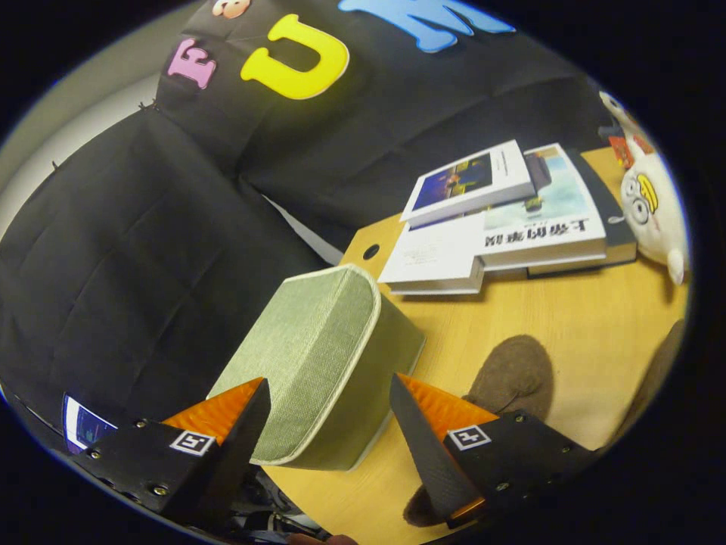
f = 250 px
Checking: how far is the point at <311, 249> from my camera right now? [centimetres] 108.0
Is the distance from the camera to the point at <271, 100> smaller than the distance from the camera to the point at <169, 307>? Answer yes or no. yes
the depth at the point at <494, 231>? [centimetres] 28.3
